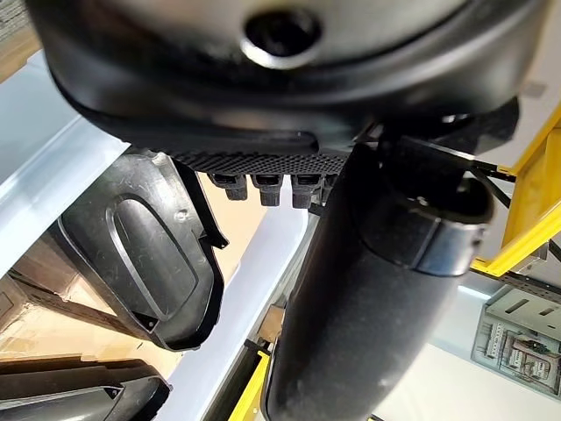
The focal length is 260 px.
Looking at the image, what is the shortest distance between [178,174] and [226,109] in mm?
255

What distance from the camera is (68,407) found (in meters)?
0.25

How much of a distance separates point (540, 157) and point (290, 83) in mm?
1079

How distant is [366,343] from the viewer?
7.2 cm

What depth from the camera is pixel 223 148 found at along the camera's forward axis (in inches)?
2.50

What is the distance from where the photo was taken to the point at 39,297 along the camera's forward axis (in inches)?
9.53

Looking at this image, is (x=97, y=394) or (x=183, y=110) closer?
(x=183, y=110)

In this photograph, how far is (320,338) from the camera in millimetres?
75

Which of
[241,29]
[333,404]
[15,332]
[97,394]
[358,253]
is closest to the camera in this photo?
[241,29]

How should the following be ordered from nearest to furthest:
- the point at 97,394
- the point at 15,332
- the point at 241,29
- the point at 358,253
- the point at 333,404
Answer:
the point at 241,29 → the point at 358,253 → the point at 333,404 → the point at 15,332 → the point at 97,394

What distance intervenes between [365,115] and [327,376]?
7.2 centimetres

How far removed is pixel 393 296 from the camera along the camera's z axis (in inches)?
2.51

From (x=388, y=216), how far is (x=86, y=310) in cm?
32.3

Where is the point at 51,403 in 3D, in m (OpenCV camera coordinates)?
(-0.219, 0.162, 0.234)

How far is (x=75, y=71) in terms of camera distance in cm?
4.7

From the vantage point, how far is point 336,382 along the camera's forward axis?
7.9 centimetres

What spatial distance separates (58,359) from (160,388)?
0.18 meters

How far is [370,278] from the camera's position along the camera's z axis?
6.3 cm

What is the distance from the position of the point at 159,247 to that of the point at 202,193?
0.253 ft

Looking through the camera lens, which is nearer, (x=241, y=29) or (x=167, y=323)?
(x=241, y=29)

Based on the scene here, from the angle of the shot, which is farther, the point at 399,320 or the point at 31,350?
the point at 31,350

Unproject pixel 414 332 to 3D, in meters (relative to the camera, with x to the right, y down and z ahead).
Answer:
(0.030, 0.028, 0.068)

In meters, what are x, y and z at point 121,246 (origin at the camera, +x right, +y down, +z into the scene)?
(-0.166, 0.023, 0.255)
